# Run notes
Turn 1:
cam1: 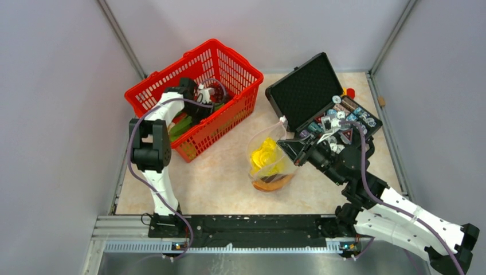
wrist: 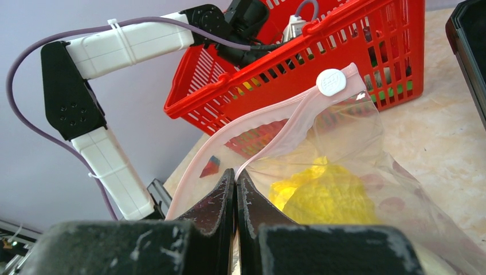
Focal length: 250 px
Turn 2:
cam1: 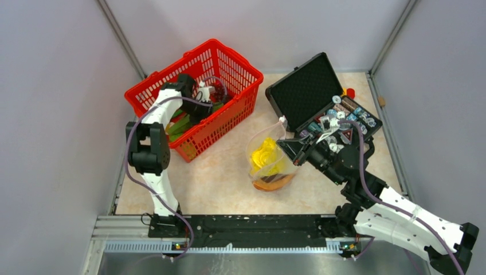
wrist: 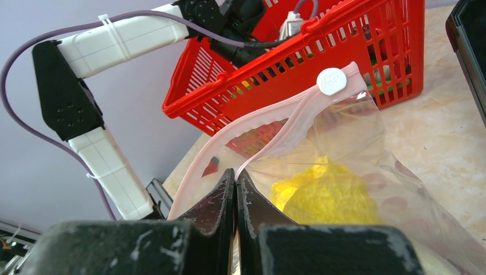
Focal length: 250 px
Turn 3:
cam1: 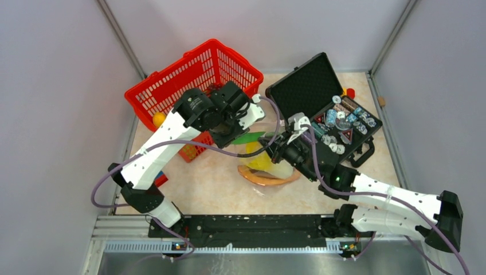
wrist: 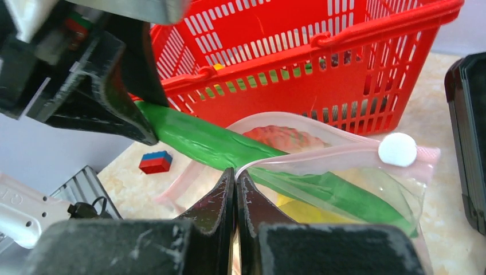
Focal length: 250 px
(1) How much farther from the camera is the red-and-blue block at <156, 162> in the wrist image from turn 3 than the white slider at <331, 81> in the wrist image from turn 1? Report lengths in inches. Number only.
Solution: 16.6
